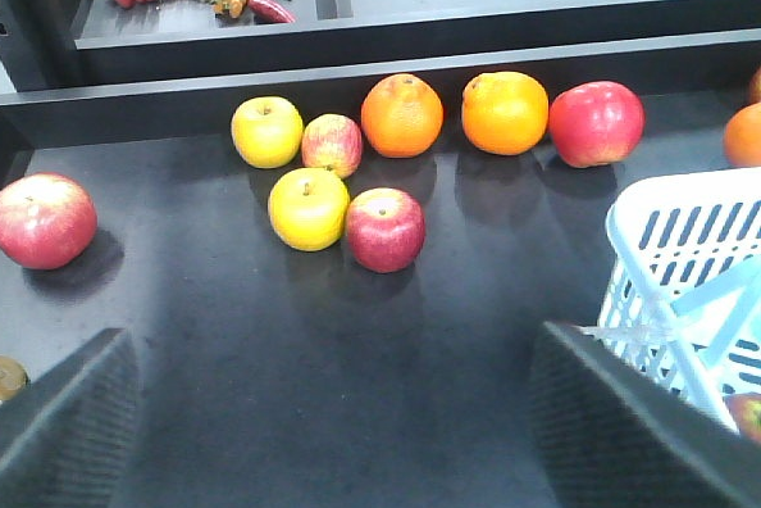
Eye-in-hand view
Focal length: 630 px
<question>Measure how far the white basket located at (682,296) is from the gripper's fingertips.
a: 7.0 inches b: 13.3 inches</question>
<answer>b</answer>
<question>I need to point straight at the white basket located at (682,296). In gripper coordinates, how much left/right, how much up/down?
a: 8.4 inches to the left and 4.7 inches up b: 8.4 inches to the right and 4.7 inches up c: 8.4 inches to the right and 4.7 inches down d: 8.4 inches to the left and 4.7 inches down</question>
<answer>c</answer>
